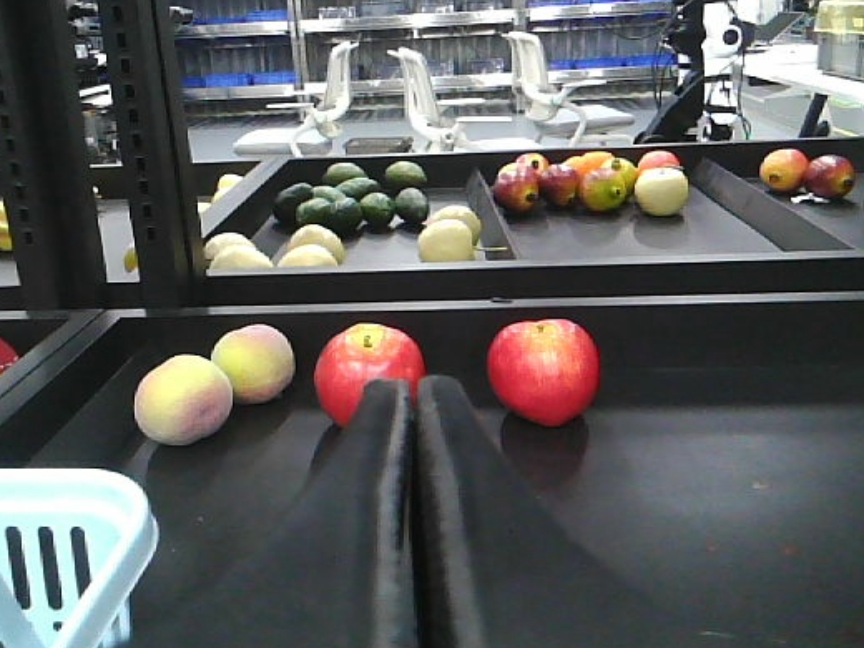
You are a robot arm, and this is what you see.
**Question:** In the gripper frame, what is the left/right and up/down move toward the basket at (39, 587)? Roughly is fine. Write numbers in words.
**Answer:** left eighteen centimetres; down twenty-four centimetres

